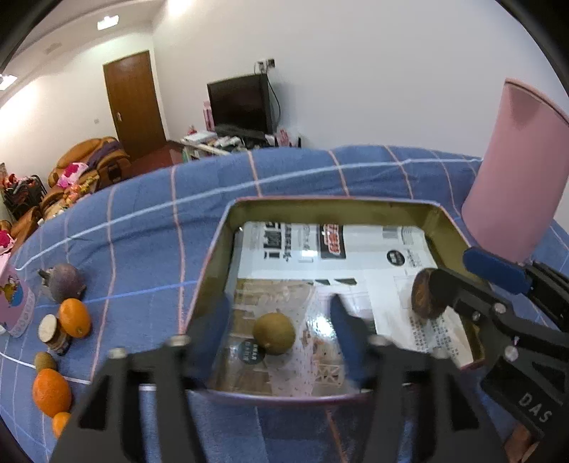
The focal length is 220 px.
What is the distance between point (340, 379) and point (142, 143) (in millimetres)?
4405

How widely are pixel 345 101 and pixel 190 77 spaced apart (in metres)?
2.133

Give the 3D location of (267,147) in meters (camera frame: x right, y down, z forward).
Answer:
(-0.069, -0.603, 1.270)

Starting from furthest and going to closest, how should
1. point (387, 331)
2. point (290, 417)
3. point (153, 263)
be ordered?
point (153, 263) → point (387, 331) → point (290, 417)

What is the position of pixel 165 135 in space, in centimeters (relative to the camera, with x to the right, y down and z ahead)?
(-217.6, -207.9, 340.8)

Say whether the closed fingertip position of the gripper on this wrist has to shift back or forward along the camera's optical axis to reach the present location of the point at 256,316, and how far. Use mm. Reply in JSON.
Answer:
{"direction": "forward", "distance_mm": 21}

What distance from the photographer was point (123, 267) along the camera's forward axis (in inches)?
7.51

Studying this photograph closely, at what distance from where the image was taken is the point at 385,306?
148mm

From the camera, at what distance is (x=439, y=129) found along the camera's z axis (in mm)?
664

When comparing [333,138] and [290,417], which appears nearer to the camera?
[290,417]

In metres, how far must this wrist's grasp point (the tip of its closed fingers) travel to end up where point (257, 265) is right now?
0.060

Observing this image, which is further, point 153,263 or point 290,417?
point 153,263

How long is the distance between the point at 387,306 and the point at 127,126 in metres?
4.357

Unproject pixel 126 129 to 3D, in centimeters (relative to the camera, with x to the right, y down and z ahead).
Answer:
(-270.1, -202.3, 277.6)

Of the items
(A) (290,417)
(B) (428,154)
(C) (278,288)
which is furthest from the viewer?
(B) (428,154)

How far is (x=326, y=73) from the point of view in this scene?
0.920 metres

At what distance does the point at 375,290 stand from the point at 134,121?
4355 millimetres

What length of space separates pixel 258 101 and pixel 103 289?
1.449 metres

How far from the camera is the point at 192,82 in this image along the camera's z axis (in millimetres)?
1932

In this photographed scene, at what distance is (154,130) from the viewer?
10.478 ft

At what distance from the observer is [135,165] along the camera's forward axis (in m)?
2.998

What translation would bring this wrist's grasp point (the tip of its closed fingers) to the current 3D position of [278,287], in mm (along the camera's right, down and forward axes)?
(1, 0, 39)

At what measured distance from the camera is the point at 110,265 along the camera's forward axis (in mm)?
191

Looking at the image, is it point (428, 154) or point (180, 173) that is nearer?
point (180, 173)

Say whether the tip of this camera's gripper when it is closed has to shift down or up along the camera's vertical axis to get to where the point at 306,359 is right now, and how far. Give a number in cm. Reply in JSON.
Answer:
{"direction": "down", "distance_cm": 4.0}

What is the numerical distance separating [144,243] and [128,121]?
13.689ft

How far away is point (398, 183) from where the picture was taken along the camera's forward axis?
0.735 ft
